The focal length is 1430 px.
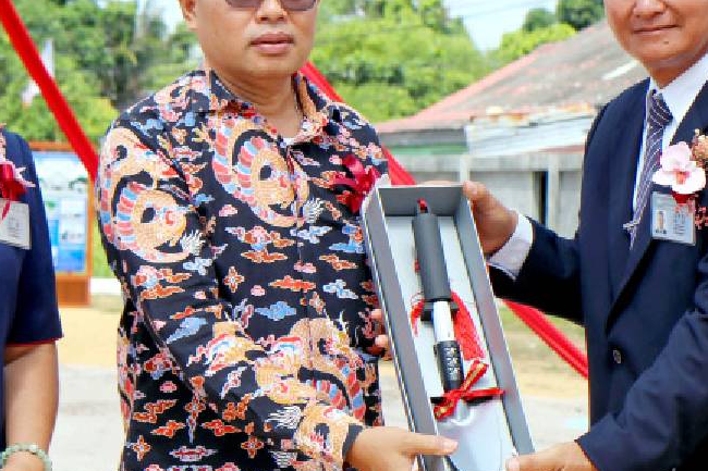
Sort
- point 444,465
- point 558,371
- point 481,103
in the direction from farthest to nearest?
point 481,103 > point 558,371 > point 444,465

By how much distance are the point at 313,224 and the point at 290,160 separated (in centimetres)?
11

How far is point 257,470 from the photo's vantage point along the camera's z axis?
205cm

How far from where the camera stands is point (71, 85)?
2597 centimetres

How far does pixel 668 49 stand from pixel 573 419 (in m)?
4.79

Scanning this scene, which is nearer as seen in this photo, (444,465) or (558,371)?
(444,465)

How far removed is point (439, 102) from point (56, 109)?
23.9m

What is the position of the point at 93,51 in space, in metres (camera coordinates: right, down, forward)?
(-5.50, -3.88, 30.03)

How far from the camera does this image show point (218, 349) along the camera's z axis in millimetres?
1948

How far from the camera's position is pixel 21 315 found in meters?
2.19

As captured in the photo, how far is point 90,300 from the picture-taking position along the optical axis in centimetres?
1489

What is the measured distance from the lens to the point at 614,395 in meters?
2.18

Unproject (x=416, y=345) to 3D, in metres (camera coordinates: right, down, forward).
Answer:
(0.09, 0.16, 2.05)

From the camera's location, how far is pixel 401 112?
3166 centimetres

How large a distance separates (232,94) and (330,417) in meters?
0.52

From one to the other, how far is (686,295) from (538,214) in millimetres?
13947

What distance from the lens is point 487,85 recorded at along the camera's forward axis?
2707cm

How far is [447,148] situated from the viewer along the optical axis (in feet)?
79.0

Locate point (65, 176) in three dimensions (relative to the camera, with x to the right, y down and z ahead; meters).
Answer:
(-2.78, -0.57, 13.74)

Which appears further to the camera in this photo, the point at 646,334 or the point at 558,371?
the point at 558,371

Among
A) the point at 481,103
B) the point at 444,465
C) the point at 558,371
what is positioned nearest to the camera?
the point at 444,465

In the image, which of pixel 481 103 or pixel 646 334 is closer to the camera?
pixel 646 334

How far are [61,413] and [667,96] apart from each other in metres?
4.67
